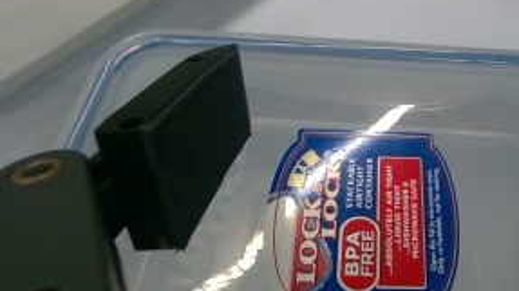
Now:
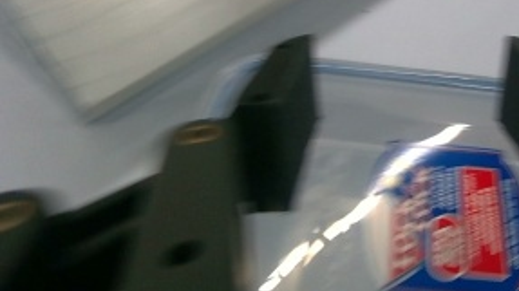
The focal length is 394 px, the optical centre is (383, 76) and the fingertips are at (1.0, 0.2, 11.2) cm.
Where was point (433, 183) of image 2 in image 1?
[348, 178]
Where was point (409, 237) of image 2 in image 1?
[318, 245]
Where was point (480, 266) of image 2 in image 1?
[398, 274]
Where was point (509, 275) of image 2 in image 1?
[430, 282]
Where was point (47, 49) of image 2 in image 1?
out of view
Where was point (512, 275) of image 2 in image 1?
[435, 282]
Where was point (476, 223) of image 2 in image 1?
[395, 223]
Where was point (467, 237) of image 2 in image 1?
[384, 241]
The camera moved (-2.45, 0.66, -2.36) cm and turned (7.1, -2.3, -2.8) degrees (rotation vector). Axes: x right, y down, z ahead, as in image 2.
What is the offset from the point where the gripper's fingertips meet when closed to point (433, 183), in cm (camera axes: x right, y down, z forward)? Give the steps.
In image 1: (348, 178)
Lens distortion: small
Corrected for the turn = (348, 178) rotated by (-7.1, 2.3, 2.8) degrees = (356, 230)
Shift in x = 356 - 433 = -77 px
Pixels from centre = 356 - 383 = -27 px
Depth = (focal length · move right - pixels from centre · move ahead) / shift = (394 · (-2.45) - (-27) · (-2.36)) / (-77) = (-965.3 - 63.72) / (-77) = -1029.02 / (-77) = 13.4 cm
Right of the camera = (x - centre x) · depth / focal length = (433 - 383) · 13.4 / 394 = 1.7 cm
Down from the camera = (y - centre y) · depth / focal length = (183 - 76) · 13.4 / 394 = 3.6 cm
From the fingertips = (right, down, depth) - fingertips = (1.7, 3.6, 13.4) - (1.0, 0.2, 11.2) = (0.7, 3.4, 2.2) cm
If I closed now, would that point be between the fingertips? no
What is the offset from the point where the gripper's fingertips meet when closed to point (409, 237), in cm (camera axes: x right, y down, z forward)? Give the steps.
In image 1: (318, 245)
Lens distortion: small
Corrected for the turn = (318, 245) rotated by (-7.1, 2.3, 2.8) degrees = (321, 302)
Shift in x = 321 - 409 = -88 px
Pixels from centre = 321 - 383 = -62 px
Depth = (focal length · move right - pixels from centre · move ahead) / shift = (394 · (-2.45) - (-62) · (-2.36)) / (-88) = (-965.3 - 146.32) / (-88) = -1111.62 / (-88) = 12.6 cm
Right of the camera = (x - centre x) · depth / focal length = (409 - 383) · 12.6 / 394 = 0.8 cm
Down from the camera = (y - centre y) · depth / focal length = (237 - 76) · 12.6 / 394 = 5.1 cm
From the fingertips = (right, down, depth) - fingertips = (0.8, 5.1, 12.6) - (1.0, 0.2, 11.2) = (-0.2, 4.9, 1.4) cm
If I closed now, would that point be between the fingertips? no
